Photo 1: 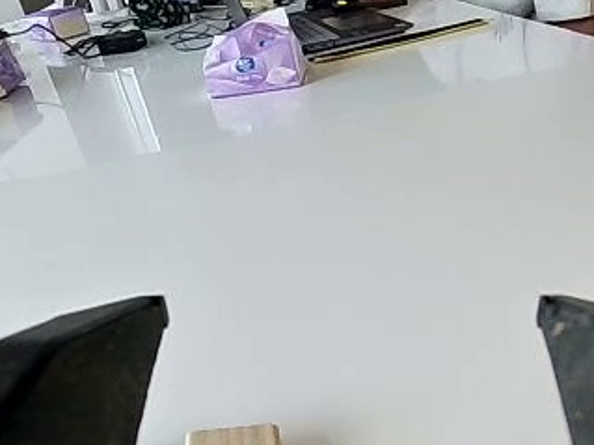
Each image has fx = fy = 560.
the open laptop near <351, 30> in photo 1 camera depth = 818 mm.
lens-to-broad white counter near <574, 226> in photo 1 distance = 290 mm.
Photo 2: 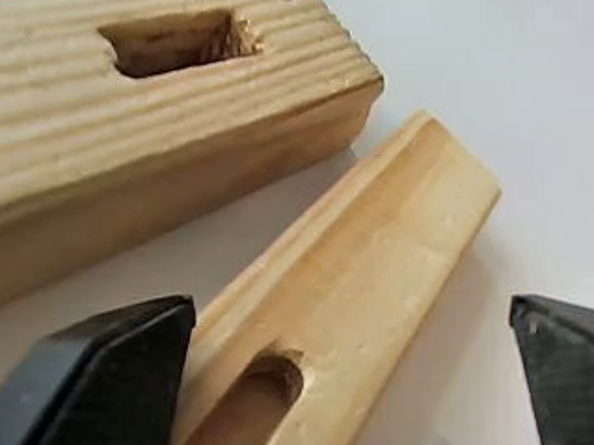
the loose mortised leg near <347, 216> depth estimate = 126 mm.
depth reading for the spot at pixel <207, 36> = 139 mm.
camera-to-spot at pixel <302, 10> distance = 152 mm.
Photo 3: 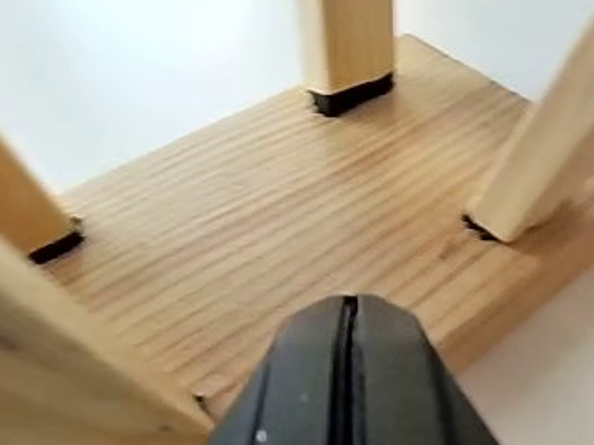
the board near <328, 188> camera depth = 196 mm.
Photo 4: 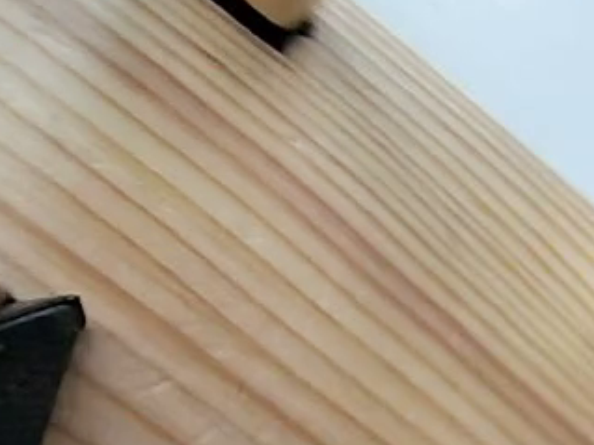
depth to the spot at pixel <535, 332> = 127 mm.
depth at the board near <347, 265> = 109 mm.
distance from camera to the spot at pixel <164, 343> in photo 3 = 160 mm.
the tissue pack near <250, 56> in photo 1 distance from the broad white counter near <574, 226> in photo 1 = 491 mm.
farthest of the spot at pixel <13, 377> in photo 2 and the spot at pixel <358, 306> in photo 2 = The spot at pixel <358, 306> in photo 2.
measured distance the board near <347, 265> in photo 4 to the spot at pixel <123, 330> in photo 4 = 41 mm.
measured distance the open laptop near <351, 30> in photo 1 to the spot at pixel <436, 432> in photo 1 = 711 mm.
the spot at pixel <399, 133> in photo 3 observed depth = 214 mm.
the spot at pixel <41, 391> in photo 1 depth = 68 mm.
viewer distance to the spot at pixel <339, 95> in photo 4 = 134 mm.
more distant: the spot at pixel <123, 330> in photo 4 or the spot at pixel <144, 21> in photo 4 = The spot at pixel <144, 21> in photo 4.
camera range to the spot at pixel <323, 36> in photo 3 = 212 mm.
